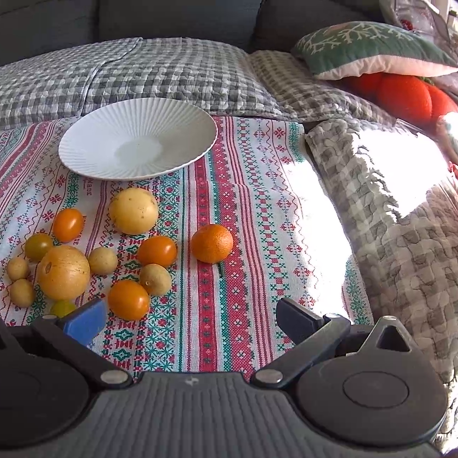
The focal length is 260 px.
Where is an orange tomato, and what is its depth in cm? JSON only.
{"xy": [158, 250], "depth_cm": 23.2}
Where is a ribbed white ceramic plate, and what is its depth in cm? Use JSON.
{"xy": [135, 138], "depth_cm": 36.6}
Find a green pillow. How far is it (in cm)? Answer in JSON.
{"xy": [356, 48], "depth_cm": 33.1}
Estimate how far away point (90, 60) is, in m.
0.495
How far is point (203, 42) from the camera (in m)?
0.644
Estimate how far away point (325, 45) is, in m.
0.378
